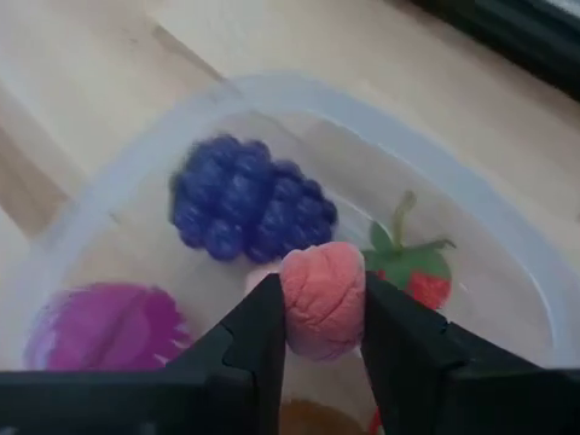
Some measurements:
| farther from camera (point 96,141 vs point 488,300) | point 96,141 |
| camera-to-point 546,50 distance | 178 mm |
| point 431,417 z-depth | 62 mm |
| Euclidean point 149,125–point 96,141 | 30 mm |
